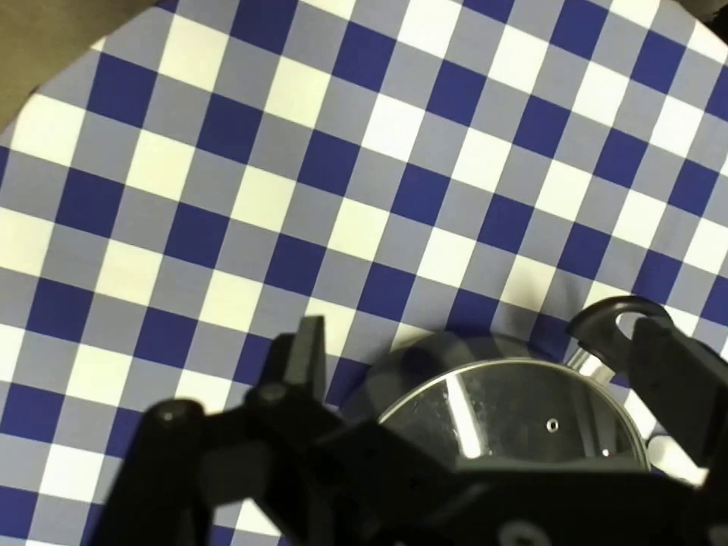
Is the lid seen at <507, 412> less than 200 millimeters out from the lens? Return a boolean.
false
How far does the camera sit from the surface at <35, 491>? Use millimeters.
462 millimeters
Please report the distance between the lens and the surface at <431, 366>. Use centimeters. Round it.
40 centimeters
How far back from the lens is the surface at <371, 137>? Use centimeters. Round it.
45 centimeters
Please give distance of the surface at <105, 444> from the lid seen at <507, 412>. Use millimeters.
328 millimeters
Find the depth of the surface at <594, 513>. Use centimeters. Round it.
9 centimeters
